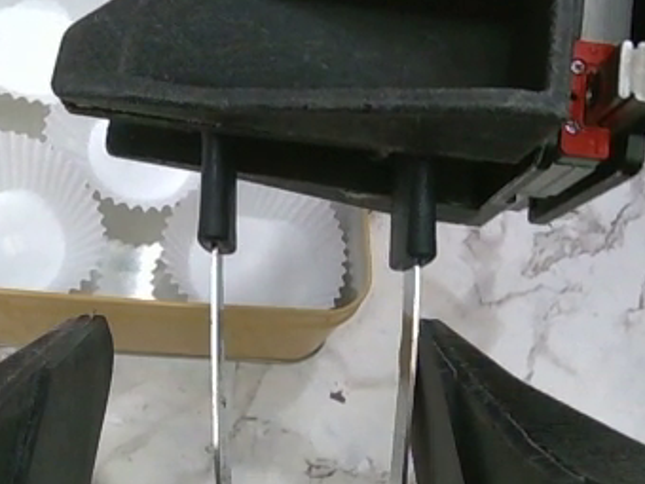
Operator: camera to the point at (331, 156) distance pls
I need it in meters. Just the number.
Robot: 0.149
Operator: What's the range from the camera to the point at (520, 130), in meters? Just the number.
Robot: 0.110
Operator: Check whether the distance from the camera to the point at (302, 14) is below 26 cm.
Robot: Yes.
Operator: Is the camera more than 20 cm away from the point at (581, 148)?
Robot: No.
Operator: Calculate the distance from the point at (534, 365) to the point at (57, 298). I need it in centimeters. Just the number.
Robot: 22.3
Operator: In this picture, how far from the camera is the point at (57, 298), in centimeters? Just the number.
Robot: 24.8
